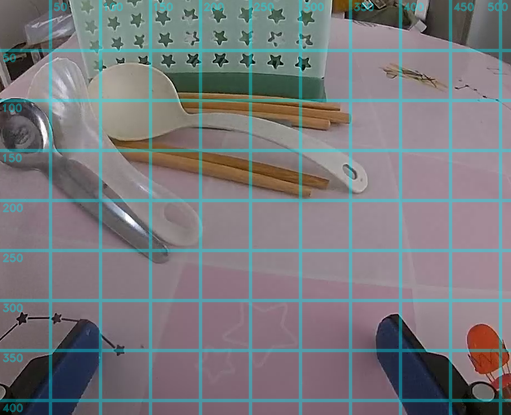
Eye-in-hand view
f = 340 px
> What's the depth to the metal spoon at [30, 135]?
174mm
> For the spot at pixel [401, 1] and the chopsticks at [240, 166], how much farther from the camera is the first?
1407mm
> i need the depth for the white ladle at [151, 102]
190mm
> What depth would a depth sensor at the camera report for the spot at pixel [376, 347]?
107mm
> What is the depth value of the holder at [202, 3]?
180mm
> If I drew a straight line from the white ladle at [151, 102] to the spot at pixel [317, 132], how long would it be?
103mm
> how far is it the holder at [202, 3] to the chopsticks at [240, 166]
108mm
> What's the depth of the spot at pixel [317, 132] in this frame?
208mm
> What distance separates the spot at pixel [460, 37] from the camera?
1326mm
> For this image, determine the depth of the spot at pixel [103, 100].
179mm
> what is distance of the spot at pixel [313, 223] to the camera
154mm
